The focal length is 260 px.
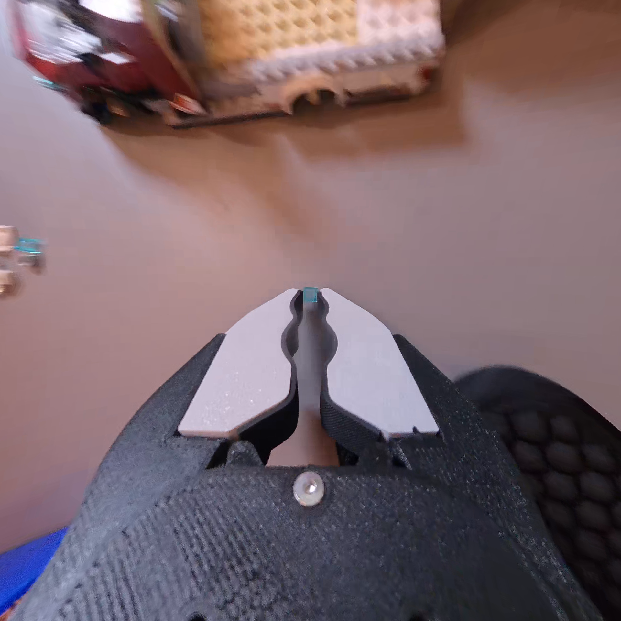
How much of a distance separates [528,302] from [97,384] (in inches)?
10.25

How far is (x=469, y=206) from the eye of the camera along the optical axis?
140 millimetres

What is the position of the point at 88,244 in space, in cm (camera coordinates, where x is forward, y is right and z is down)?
(15.7, -13.4, -4.0)

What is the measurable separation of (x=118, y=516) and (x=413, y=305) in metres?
0.142

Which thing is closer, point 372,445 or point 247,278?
point 372,445

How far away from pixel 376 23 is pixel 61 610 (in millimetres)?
196

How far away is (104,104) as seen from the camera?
0.139 m

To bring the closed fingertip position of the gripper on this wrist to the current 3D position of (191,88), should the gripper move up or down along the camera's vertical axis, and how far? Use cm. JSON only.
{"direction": "up", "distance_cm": 9.4}

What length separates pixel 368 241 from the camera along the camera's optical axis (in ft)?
0.478

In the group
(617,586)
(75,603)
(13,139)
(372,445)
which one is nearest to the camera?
(75,603)

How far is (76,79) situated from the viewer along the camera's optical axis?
4.65 inches

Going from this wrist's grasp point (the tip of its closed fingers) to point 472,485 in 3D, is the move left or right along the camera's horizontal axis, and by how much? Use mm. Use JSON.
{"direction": "right", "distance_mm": 34}

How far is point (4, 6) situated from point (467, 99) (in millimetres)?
260

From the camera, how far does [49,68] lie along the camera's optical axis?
113 mm

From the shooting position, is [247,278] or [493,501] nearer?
[493,501]

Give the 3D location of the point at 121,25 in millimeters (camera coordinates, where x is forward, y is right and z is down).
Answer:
(92, -66, -100)

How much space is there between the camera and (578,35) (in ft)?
0.421

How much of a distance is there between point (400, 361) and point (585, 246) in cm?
13.6

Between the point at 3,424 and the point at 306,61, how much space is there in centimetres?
28.0

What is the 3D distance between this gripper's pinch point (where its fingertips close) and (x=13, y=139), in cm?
19.8

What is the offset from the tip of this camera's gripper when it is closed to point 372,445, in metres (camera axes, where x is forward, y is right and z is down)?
(-0.084, 0.015, 0.040)

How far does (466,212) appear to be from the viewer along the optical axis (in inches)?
5.52

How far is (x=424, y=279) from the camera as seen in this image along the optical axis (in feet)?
0.476

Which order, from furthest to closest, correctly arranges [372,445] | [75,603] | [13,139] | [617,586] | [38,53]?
[13,139] > [617,586] > [38,53] > [372,445] > [75,603]

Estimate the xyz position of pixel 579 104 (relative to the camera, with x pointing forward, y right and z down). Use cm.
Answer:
(13.1, 13.6, -10.4)

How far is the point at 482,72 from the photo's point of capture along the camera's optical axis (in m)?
0.133
